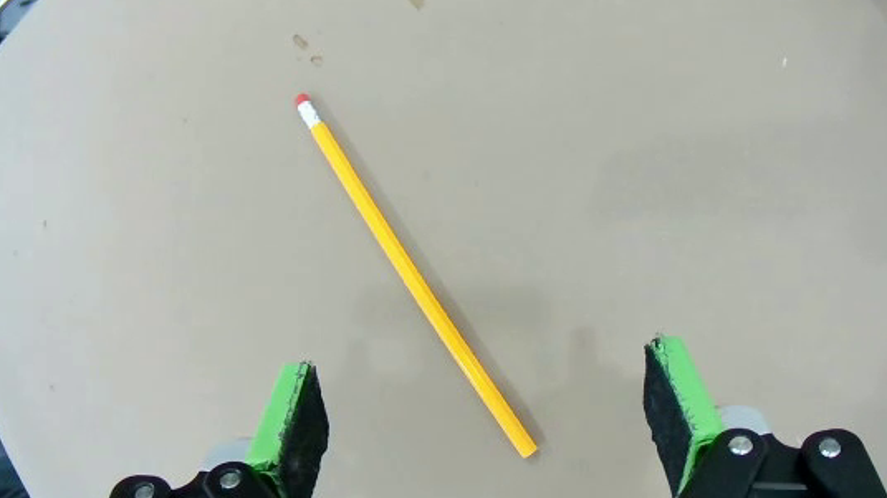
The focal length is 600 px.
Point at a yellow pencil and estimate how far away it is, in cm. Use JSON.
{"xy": [393, 247], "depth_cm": 24.8}
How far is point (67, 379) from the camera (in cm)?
27.7
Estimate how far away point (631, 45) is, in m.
0.246
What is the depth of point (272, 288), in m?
0.261
